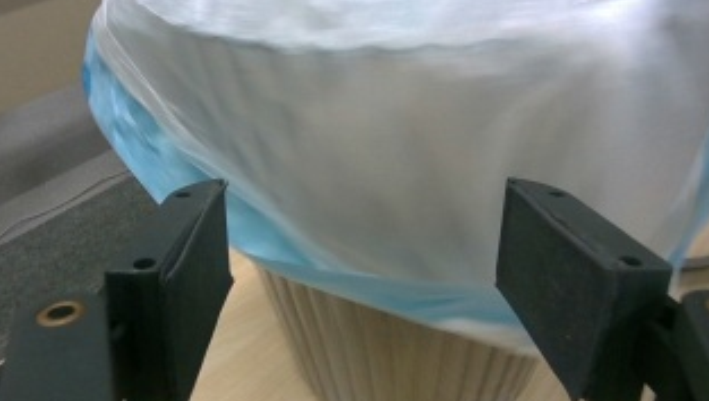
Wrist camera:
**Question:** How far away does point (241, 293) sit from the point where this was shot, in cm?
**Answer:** 38.0 cm

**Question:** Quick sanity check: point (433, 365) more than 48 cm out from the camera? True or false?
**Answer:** False

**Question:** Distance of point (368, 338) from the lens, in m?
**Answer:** 0.231 m

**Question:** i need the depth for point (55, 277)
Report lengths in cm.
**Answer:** 123.7 cm

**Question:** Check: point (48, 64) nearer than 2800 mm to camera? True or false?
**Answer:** True

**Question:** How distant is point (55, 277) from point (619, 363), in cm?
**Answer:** 143.1 cm

